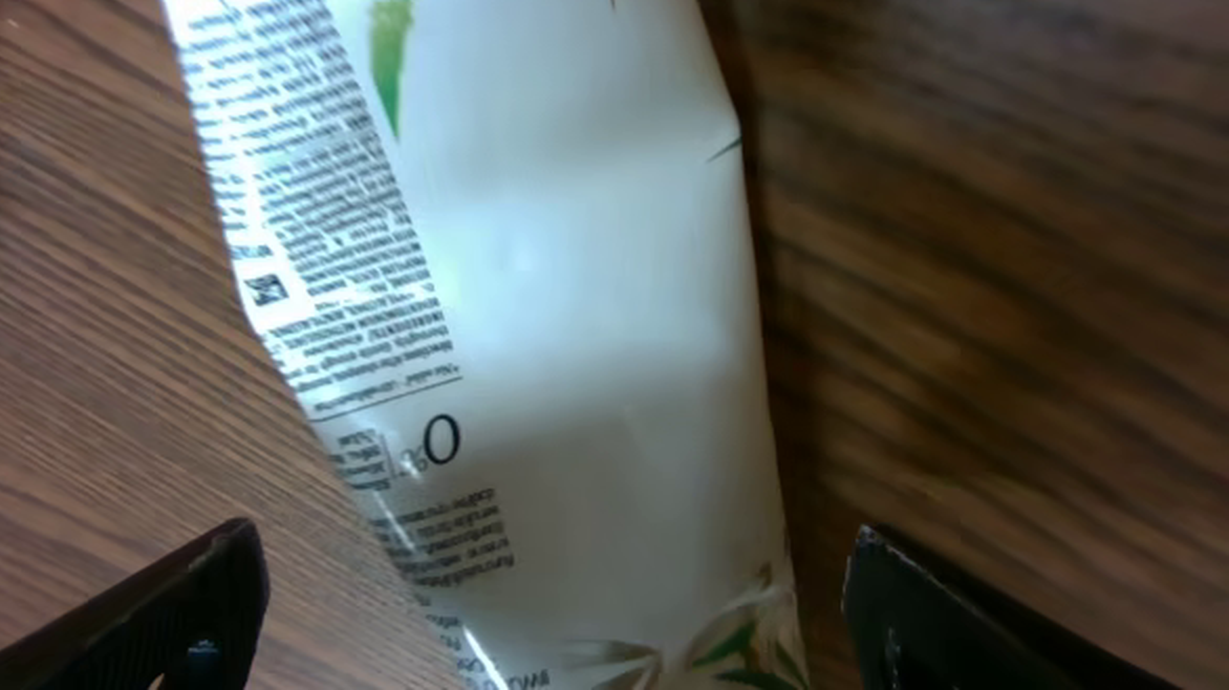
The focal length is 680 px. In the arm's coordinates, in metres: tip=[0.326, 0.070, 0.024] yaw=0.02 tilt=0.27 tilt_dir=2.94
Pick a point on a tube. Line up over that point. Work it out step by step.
Tube: pixel (462, 103)
Spot straight below the gripper: (550, 559)
Error right in the picture ≈ -0.009 m
Error up in the picture ≈ 0.061 m
Picture right, in the arm's axes = (cos(yaw), sin(yaw)) = (cos(0.02), sin(0.02)) = (1.000, 0.020)
Picture up, in the arm's axes = (-sin(yaw), cos(yaw)) = (-0.020, 1.000)
Move = error right * picture right + error up * picture up = -0.009 * (1.000, 0.020) + 0.061 * (-0.020, 1.000) = (-0.010, 0.061) m
New position = tip + move = (0.326, 0.070) + (-0.010, 0.061) = (0.316, 0.131) m
Distance to move = sqrt((-0.010)^2 + 0.061^2) = 0.062 m
Lined up before moving (within 0.02 m)? 0.062 >= 0.02, so no
